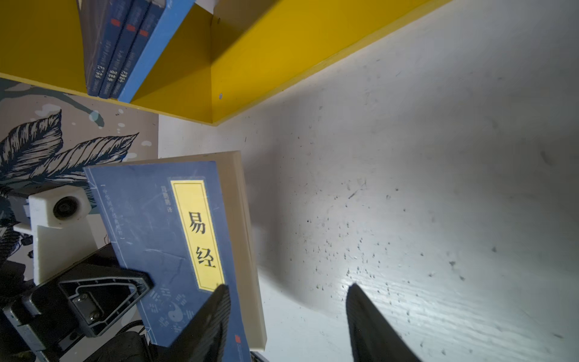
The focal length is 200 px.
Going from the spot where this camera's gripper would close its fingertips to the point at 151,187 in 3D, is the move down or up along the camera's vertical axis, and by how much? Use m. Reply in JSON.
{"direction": "up", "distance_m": 0.043}

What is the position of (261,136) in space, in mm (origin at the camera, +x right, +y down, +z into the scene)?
(-39, -55, 291)

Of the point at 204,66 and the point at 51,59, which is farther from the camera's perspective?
the point at 204,66

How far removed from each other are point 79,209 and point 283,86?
0.828 feet

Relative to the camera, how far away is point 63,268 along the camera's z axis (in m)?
0.199

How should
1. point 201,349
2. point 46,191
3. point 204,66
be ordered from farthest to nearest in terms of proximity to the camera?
point 204,66 → point 46,191 → point 201,349

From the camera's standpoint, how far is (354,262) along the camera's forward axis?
0.194 metres

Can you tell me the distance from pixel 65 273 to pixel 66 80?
199 millimetres

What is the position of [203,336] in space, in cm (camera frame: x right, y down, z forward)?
(-2.8, 4.8, 6.6)

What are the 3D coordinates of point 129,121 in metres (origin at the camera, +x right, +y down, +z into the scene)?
(-0.483, -0.159, 0.617)

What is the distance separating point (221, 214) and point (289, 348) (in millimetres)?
203

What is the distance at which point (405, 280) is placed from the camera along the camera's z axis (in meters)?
0.165

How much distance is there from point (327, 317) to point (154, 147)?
2.286 feet

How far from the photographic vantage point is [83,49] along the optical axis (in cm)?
24.2

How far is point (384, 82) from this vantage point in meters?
0.180

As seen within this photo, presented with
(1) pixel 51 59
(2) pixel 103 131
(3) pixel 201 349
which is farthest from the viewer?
(2) pixel 103 131

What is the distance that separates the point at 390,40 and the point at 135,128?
721 millimetres

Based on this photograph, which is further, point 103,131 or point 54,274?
point 103,131

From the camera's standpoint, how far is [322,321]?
8.51 inches

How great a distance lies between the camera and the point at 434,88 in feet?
0.511

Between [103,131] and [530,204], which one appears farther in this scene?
[103,131]

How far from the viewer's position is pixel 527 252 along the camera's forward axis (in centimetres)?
12.2

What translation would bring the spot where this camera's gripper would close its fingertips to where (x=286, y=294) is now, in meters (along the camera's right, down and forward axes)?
(-0.001, 0.085, 0.157)

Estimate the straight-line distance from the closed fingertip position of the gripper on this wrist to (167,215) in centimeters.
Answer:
11.8

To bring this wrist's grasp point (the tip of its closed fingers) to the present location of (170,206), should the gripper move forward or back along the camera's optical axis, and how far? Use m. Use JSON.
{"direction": "forward", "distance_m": 0.062}

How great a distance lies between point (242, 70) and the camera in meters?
0.306

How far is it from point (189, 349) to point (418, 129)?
18.7 cm
